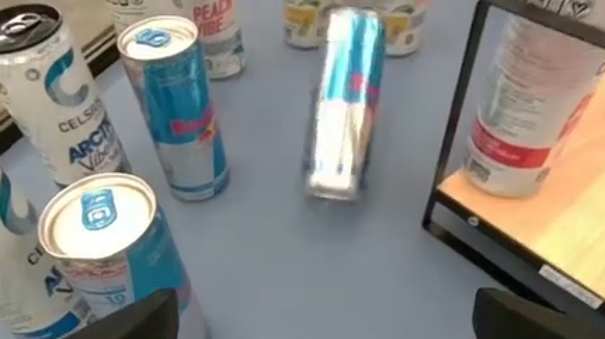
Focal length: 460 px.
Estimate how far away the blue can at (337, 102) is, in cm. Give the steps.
True span ≈ 4.6 cm
Edges: (316, 99), (376, 108)
Span in the image = √((376 - 316)² + (108 - 99)²) = 61 px
Depth = focal length · true span / span in the image = 460 · 4.6 / 61 = 34.7 cm
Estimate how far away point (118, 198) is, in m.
0.201
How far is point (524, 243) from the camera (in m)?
0.283
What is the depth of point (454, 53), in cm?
49.1
